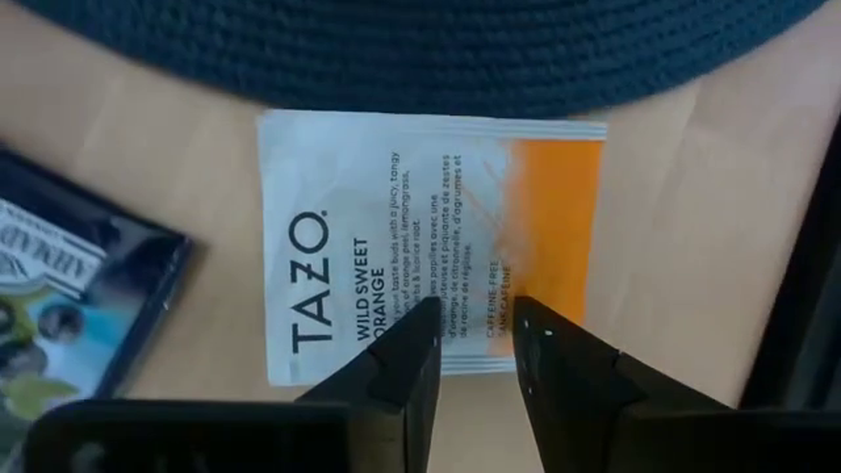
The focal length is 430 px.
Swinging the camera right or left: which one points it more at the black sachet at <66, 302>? left
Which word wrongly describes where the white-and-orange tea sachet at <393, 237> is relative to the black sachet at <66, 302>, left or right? left
